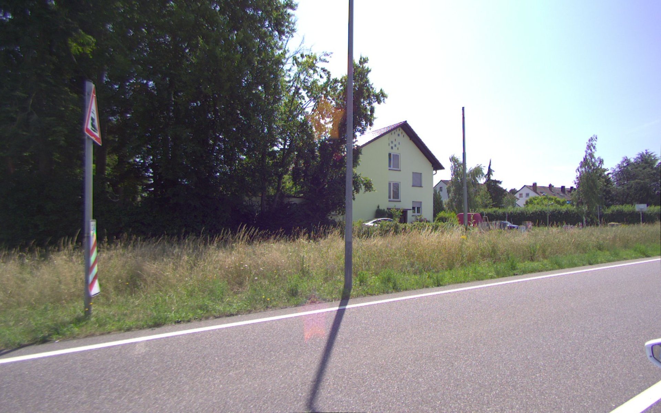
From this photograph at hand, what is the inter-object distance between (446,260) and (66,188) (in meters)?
15.3

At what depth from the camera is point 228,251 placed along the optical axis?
802 cm

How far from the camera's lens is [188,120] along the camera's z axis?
12.8 m

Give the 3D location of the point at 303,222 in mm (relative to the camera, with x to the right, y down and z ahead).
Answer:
(-1773, 766, 20336)

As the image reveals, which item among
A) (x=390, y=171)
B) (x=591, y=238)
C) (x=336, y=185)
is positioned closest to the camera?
(x=591, y=238)

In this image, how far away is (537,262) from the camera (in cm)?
966

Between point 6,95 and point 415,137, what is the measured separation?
2836 cm

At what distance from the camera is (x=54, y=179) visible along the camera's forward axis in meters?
14.3

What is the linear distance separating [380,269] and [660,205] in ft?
208

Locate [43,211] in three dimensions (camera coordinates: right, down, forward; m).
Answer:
(-12.43, 0.11, 14.54)

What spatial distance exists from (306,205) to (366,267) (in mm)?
13097

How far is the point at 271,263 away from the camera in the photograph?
24.9 ft

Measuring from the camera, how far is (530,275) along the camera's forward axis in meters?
8.12

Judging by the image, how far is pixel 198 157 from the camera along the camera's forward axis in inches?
514

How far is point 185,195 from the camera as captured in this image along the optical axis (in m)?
15.4

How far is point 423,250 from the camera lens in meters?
9.20

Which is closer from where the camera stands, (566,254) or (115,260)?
(115,260)

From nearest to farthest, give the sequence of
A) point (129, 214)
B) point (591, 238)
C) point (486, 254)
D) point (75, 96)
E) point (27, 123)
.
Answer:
point (75, 96) < point (486, 254) < point (27, 123) < point (591, 238) < point (129, 214)

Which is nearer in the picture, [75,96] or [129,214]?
[75,96]

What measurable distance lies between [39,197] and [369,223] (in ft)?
56.7

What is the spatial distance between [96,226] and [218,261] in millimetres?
11764

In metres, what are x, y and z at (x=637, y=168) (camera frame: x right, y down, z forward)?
(49.96, -6.37, 55.59)

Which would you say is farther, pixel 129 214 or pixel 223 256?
pixel 129 214
